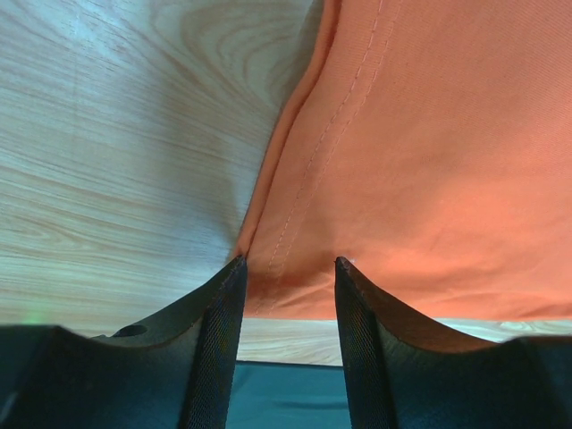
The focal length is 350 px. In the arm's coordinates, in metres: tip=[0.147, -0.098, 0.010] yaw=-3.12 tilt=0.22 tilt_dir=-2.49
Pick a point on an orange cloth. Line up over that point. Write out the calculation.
Orange cloth: at (417, 163)
Where the gripper would land: (288, 261)
Offset right in the image ≈ 0.049 m
Offset up in the image ≈ 0.043 m
Image right, in the arm's axes = (cos(yaw), sin(yaw)) = (cos(-3.12), sin(-3.12)) = (-1.000, -0.022)
Image up, in the arm's axes = (-sin(yaw), cos(yaw)) = (0.022, -1.000)
Move = offset right * image right + offset up * image up = 0.049 * (-1.000, -0.022) + 0.043 * (0.022, -1.000) = (-0.048, -0.044) m
Target = tip + move = (0.147, -0.098) + (-0.048, -0.044) = (0.099, -0.142) m
Length of the move = sqrt((-0.048)^2 + (-0.044)^2) = 0.065 m
Lined up already (within 0.02 m)? 0.065 >= 0.02, so no
